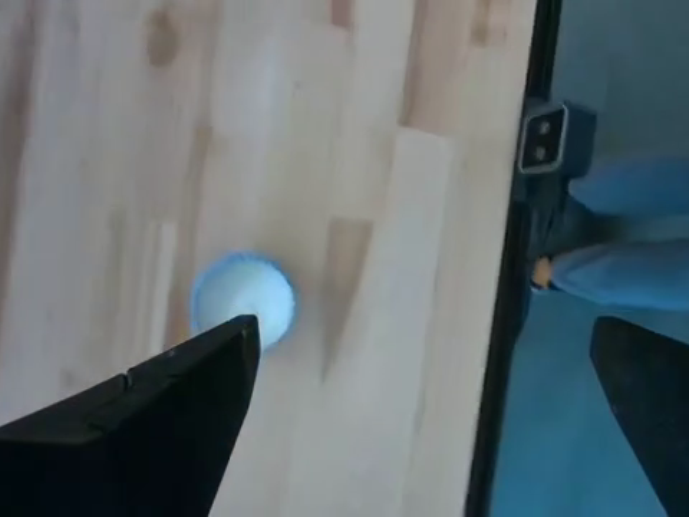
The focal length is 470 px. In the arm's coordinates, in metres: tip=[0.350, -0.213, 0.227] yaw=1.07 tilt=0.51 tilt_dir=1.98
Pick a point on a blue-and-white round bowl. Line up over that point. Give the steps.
Blue-and-white round bowl: at (243, 299)
Spot straight below the gripper: (293, 305)
Error right in the image ≈ -0.034 m
Error up in the image ≈ 0.006 m
Image right, in the arm's axes = (cos(yaw), sin(yaw)) = (cos(1.07), sin(1.07)) = (0.480, 0.877)
Image up, in the arm's axes = (-sin(yaw), cos(yaw)) = (-0.877, 0.480)
Move = error right × image right + error up × image up = -0.034 × (0.480, 0.877) + 0.006 × (-0.877, 0.480) = (-0.022, -0.027) m
Target = tip + move = (0.350, -0.213) + (-0.022, -0.027) = (0.328, -0.240) m
Length of the move = √((-0.022)² + (-0.027)²) = 0.035 m
Lined up before the move (within 0.02 m)? 0.035 ≥ 0.02, so no
